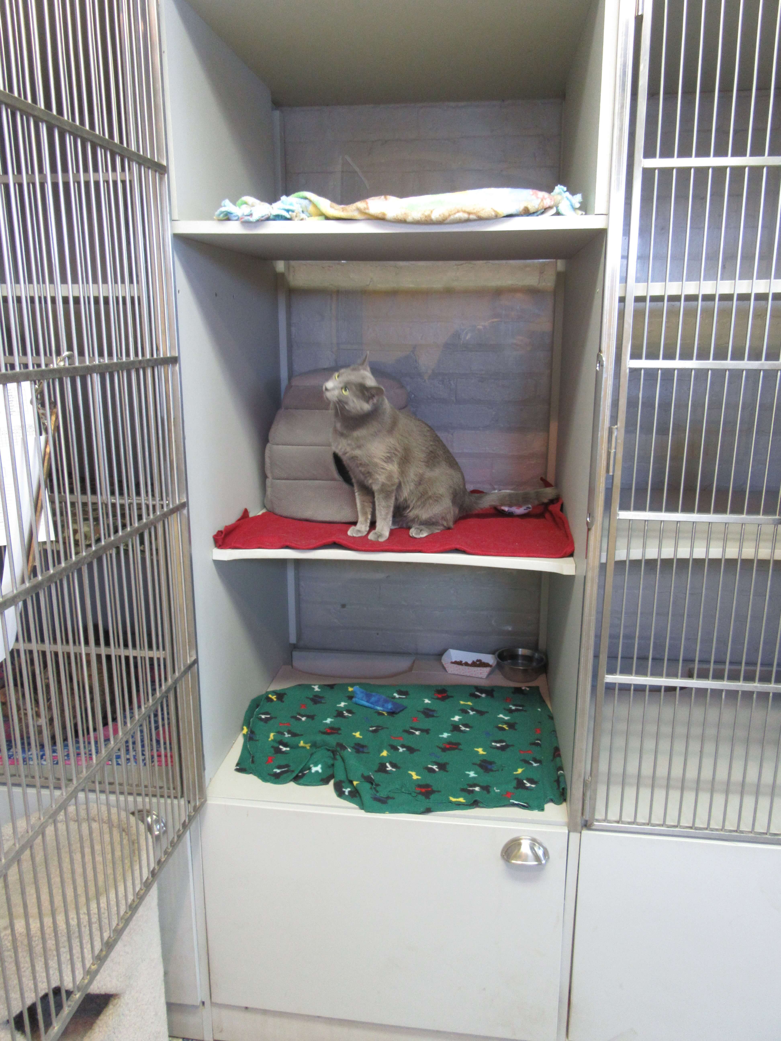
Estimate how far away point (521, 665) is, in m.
2.010
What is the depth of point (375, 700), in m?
1.869
